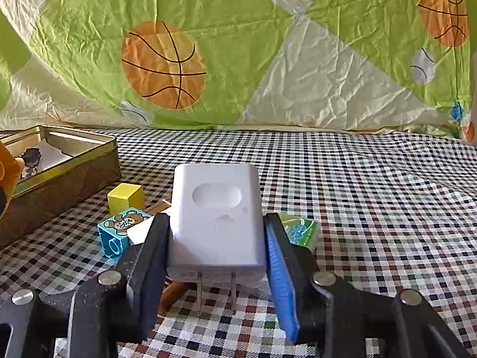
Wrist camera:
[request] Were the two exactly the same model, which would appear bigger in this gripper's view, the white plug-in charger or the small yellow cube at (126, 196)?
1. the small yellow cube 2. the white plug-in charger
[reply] 2
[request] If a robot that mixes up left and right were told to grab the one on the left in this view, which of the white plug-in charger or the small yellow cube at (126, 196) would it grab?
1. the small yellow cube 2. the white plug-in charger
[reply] 2
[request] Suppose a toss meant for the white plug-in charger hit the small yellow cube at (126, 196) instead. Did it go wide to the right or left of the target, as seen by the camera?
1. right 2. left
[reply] 2
